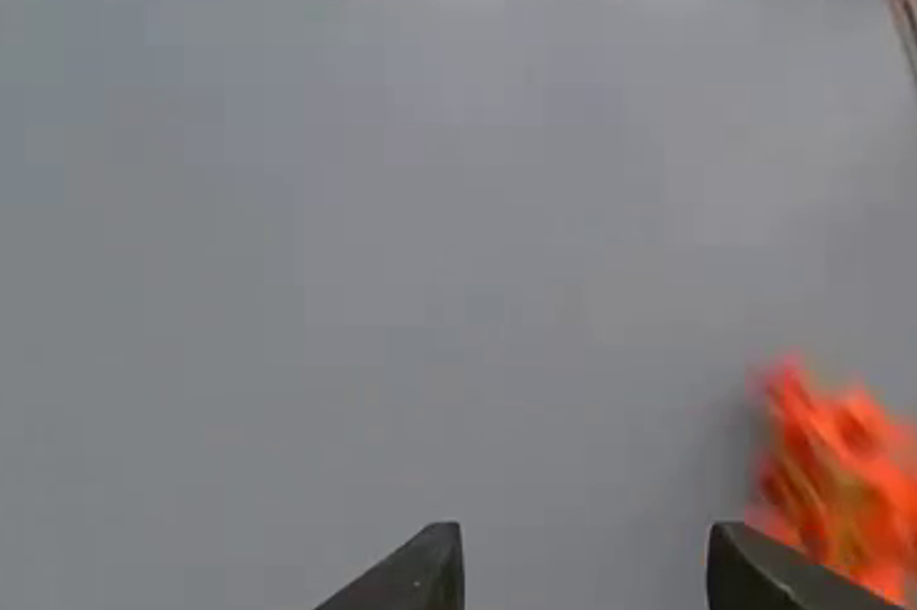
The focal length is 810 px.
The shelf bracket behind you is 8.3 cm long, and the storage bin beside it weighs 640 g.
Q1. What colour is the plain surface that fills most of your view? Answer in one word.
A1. Grey

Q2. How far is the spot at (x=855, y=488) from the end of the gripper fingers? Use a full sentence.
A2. Right now, the spot at (x=855, y=488) is 6.5 in from the gripper tips.

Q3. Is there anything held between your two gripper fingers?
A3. No, there is nothing held between your fingers.

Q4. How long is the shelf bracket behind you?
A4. The shelf bracket behind you is 8.3 cm long.

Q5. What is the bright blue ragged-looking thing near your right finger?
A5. It's orange-red, not blue.

